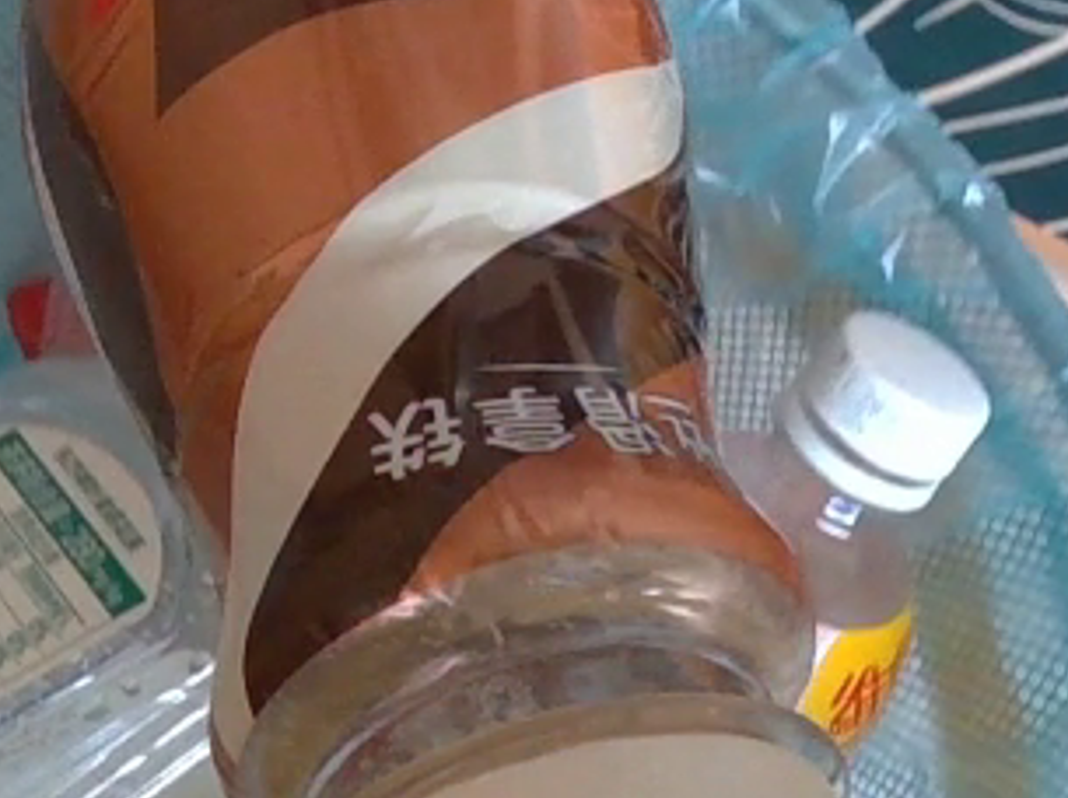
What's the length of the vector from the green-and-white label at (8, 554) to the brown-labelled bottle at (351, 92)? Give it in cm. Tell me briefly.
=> Straight line: 8.7 cm.
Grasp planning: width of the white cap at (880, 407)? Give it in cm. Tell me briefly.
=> Somewhere near 2.9 cm.
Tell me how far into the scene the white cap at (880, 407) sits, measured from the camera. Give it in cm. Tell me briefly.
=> About 22.0 cm.
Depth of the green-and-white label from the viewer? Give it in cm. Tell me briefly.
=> Roughly 15.9 cm.
